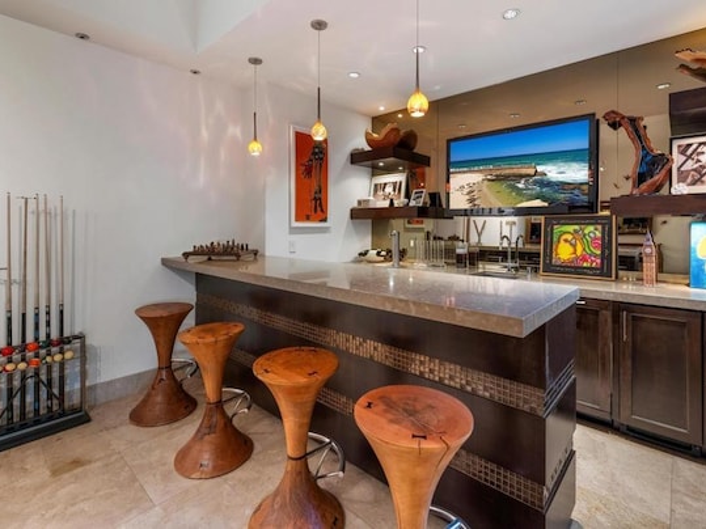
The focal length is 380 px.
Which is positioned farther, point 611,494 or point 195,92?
point 195,92

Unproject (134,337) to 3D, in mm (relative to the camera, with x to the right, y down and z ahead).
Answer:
(-1901, 636, 3428)

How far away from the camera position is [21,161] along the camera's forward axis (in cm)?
282

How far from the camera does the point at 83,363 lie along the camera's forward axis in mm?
2905

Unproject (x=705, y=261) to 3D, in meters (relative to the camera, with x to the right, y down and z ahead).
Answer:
(2.37, -0.02, 2.38)

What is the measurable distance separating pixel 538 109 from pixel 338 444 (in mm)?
3232

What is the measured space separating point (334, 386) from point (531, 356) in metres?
1.28

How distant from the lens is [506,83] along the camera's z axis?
3.50 metres

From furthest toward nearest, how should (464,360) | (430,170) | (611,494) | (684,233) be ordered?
(430,170)
(684,233)
(611,494)
(464,360)

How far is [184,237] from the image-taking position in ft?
12.1

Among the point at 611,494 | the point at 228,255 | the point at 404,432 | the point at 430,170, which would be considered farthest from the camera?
the point at 430,170

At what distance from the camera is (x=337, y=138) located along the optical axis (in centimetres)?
438

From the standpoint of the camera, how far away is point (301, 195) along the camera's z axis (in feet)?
13.2

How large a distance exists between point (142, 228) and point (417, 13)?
280 centimetres

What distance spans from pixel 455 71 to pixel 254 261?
2.48 metres

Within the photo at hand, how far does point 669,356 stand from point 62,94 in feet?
15.0

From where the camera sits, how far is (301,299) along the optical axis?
2.53 meters

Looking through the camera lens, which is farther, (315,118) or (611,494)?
(315,118)

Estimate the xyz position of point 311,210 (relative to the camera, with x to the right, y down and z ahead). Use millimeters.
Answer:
(-442, -591, 4125)

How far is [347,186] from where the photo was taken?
454 centimetres

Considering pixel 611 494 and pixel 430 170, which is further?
pixel 430 170

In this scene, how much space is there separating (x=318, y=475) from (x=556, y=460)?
122 centimetres

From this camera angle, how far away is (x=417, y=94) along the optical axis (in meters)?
2.18
